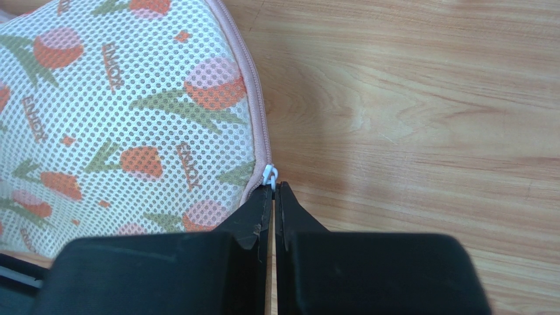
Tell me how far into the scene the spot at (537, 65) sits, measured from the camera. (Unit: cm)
15.3

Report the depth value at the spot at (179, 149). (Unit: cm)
13.4

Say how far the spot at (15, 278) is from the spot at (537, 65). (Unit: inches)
16.4

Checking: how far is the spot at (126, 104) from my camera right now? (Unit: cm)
14.1

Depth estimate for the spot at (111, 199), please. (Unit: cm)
15.3

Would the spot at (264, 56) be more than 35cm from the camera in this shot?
No.

